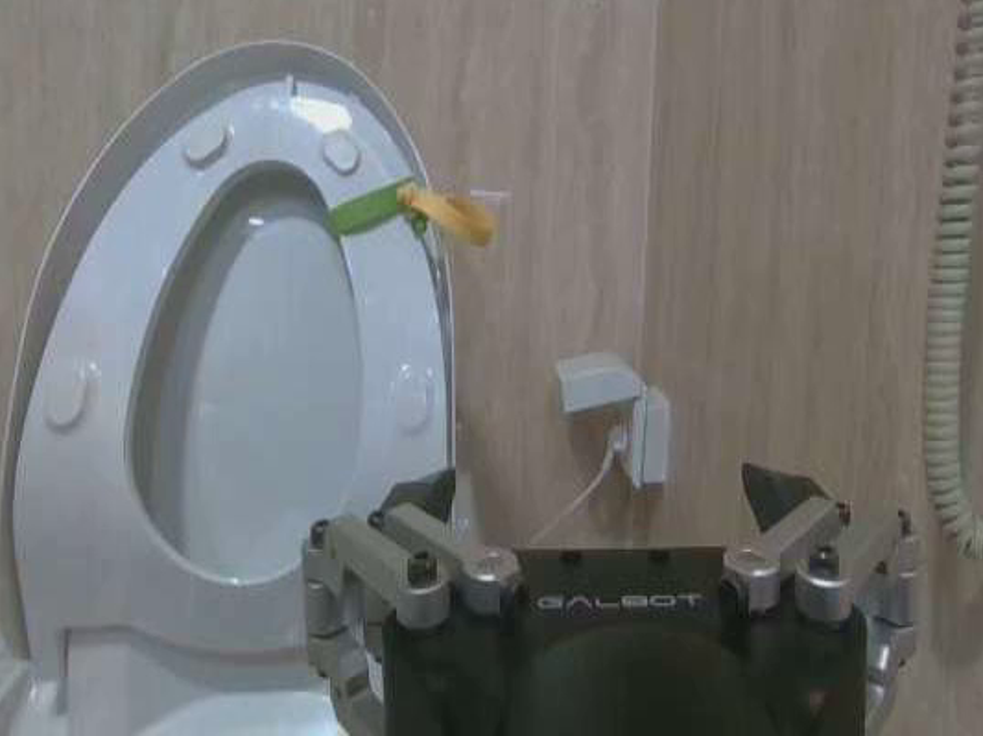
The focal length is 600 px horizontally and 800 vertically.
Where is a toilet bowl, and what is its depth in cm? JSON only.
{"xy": [235, 368], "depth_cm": 60.8}
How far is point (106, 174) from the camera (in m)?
0.575
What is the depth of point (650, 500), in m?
0.908
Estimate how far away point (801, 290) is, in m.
0.536
